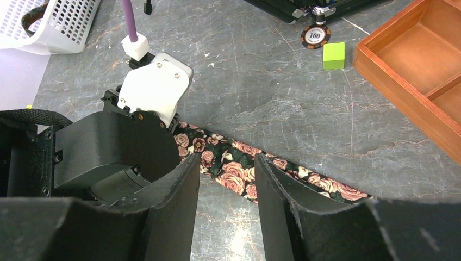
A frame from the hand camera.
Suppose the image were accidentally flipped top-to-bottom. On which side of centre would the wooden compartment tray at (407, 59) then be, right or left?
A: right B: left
A
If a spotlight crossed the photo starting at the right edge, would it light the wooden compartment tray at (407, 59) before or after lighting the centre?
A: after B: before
B
